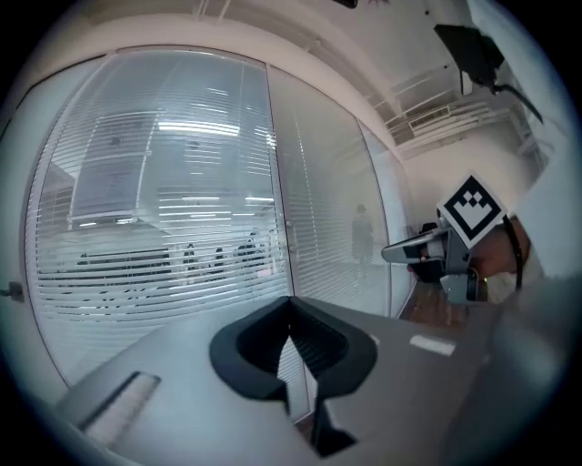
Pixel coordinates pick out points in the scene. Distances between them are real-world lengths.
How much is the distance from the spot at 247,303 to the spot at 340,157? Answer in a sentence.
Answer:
I get 36.1 in.
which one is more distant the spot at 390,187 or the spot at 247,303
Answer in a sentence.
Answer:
The spot at 390,187 is further away.
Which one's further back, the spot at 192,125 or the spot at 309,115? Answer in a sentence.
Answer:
The spot at 309,115, it's more distant.
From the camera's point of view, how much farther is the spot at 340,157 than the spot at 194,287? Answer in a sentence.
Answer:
It's 17.8 in farther away.
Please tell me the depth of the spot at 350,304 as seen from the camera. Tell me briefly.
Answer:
Estimated at 26.3 in.
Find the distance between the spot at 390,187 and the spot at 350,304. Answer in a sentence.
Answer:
They're about 51.2 in apart.
